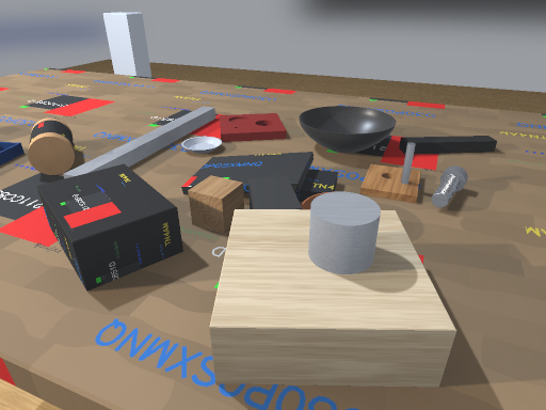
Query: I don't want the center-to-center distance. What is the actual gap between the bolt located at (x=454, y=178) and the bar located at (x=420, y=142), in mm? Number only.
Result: 90
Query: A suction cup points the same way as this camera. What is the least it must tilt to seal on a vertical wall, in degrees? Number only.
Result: 29
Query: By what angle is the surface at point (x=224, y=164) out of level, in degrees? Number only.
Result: 9
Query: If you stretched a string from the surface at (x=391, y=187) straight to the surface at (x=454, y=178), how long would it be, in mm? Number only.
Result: 63
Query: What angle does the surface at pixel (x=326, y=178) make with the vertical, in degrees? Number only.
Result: 90
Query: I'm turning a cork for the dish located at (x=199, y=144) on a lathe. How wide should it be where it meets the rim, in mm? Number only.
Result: 49
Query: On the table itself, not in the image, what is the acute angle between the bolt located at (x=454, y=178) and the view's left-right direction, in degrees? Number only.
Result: 55
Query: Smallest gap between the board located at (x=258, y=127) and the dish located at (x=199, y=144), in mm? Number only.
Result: 8
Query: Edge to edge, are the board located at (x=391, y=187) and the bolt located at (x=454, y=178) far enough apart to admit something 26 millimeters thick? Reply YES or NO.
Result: NO
